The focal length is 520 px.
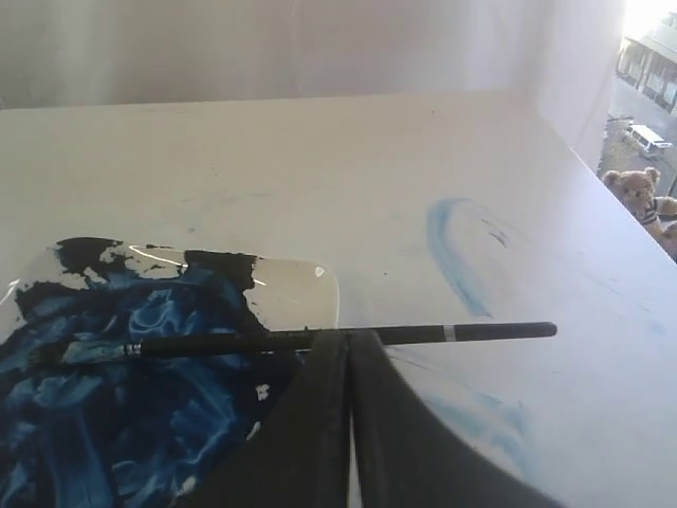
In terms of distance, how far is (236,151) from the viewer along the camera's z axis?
58.7 cm

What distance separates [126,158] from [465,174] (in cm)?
36.9

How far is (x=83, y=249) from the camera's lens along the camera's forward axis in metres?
0.399

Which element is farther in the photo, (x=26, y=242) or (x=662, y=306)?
(x=26, y=242)

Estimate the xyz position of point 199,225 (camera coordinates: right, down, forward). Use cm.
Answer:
(-12.3, -0.5, 46.4)

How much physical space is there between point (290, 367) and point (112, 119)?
1.635 ft

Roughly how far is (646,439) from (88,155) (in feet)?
1.900

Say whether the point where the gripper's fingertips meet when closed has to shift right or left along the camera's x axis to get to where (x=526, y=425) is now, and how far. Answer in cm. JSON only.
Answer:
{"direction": "right", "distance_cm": 10.1}

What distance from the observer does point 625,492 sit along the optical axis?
0.836 feet

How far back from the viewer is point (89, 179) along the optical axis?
0.544 metres

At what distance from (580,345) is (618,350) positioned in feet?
0.073

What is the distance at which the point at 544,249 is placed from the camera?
1.373ft

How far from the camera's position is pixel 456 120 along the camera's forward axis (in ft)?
2.099

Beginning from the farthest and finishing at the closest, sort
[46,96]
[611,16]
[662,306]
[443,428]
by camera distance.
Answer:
[46,96] → [611,16] → [662,306] → [443,428]

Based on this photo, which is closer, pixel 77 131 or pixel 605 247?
pixel 605 247

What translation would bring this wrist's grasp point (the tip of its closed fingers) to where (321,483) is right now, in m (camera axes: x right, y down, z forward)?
(-0.004, -0.003, -0.056)

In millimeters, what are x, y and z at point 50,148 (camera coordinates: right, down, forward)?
(-333, -96, 610)

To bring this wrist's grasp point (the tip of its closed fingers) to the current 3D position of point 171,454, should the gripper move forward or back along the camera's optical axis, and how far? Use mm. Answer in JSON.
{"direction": "forward", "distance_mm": 156}

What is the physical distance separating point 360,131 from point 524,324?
1.125 feet

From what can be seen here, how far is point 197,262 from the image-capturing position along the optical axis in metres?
0.395

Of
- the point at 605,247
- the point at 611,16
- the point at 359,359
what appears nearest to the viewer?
the point at 359,359

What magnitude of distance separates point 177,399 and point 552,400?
0.216 metres

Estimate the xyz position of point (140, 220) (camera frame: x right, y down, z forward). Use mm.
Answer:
(-179, -10, 473)

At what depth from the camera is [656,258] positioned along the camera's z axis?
1.323 feet

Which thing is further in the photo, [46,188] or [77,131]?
[77,131]

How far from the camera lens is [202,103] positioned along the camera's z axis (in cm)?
71.7

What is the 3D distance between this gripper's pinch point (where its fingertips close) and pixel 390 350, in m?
0.222
